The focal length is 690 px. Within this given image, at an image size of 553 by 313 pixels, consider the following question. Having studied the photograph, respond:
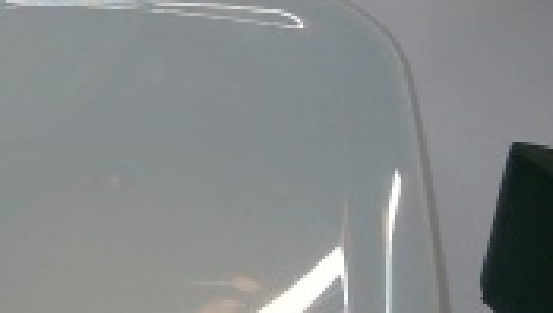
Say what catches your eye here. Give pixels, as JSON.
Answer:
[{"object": "white dish", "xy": [146, 203]}]

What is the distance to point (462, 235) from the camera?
0.676 feet

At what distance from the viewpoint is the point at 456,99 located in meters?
0.242

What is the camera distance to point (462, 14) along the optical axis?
0.271 m

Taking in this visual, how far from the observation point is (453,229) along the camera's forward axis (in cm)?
20.7

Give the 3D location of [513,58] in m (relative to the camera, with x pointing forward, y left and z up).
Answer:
(0.258, -0.080, 0.034)

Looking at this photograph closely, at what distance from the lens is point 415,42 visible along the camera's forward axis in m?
0.258

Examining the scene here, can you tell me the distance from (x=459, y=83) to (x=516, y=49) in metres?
0.030

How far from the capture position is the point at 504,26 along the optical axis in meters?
0.269

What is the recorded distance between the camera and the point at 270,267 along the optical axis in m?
0.187

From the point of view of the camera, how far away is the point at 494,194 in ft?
0.714

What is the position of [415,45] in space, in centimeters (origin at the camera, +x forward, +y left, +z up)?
(25.7, -4.7, 3.9)
